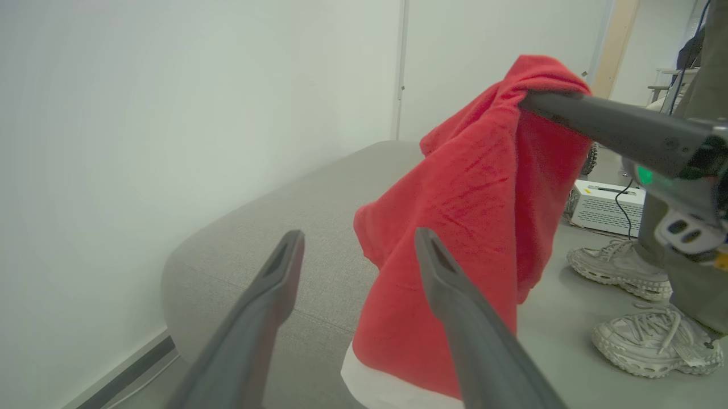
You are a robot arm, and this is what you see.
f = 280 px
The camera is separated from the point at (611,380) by 61 centimetres.
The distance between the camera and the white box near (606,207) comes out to 115 centimetres.
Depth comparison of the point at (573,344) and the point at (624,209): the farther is the point at (624,209).
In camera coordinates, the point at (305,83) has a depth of 93 centimetres.
